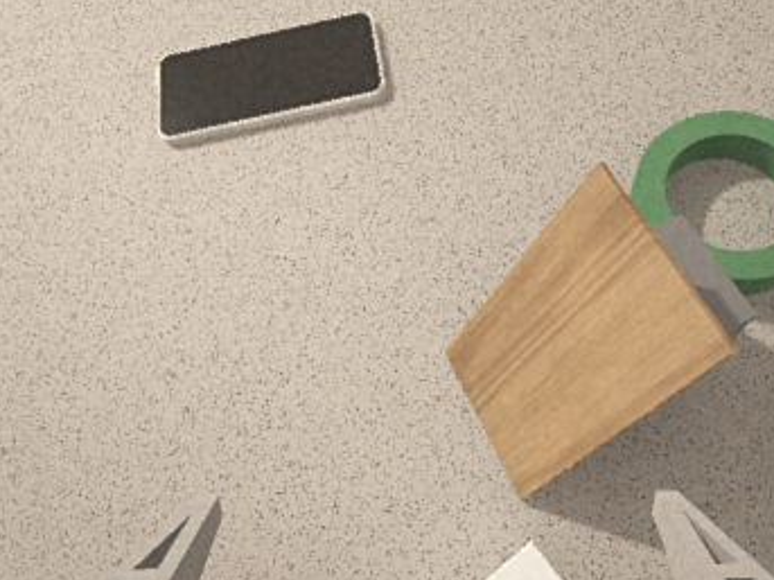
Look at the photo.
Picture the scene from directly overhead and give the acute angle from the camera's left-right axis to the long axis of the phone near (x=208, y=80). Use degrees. Roughly 8 deg.
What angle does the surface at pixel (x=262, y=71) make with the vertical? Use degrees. Roughly 90 deg.
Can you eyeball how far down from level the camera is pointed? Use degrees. Roughly 63 deg.
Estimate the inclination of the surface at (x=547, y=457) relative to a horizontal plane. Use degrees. Roughly 55 deg.
